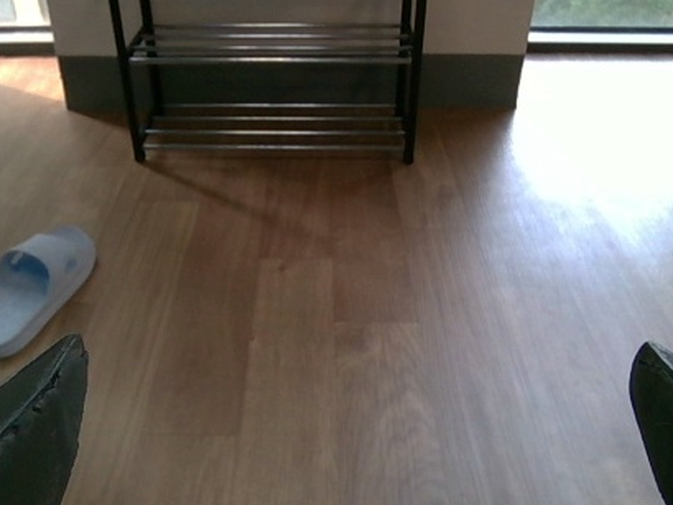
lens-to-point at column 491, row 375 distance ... 81 centimetres
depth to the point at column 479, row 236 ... 104 centimetres
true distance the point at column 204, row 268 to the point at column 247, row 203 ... 20 centimetres
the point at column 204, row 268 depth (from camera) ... 96 centimetres
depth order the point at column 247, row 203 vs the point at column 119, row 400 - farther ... the point at column 247, row 203
